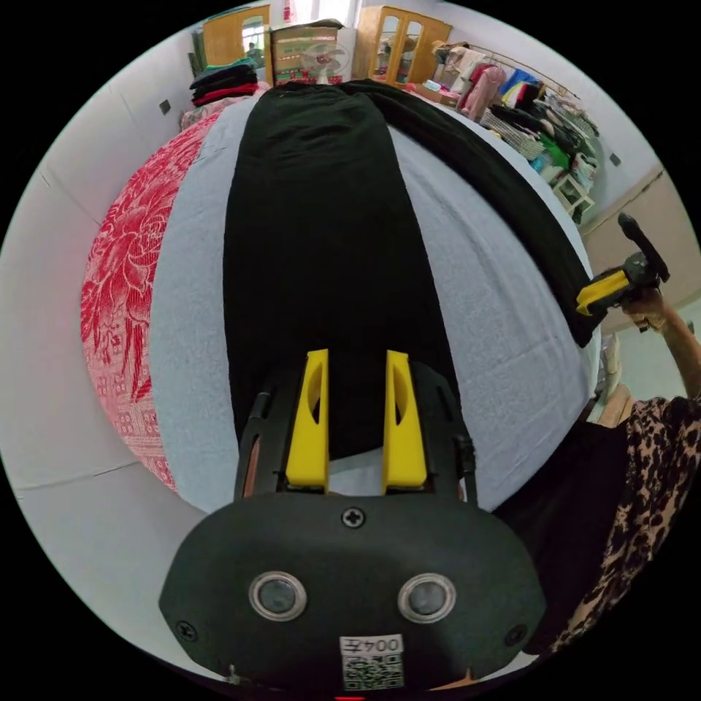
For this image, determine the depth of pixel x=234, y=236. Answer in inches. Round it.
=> 10
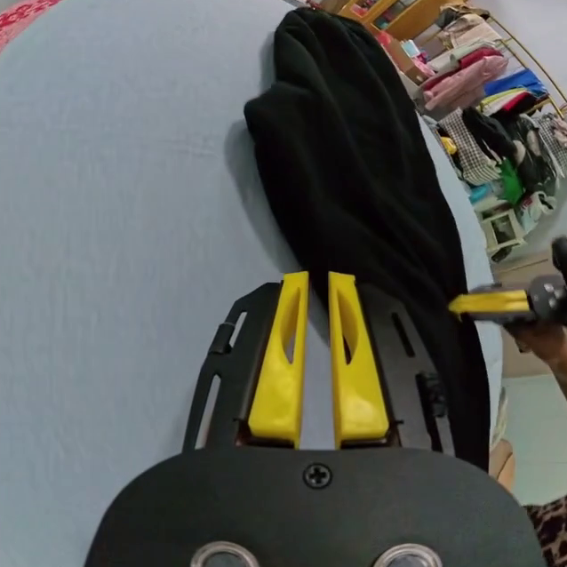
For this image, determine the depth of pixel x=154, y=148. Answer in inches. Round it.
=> 7
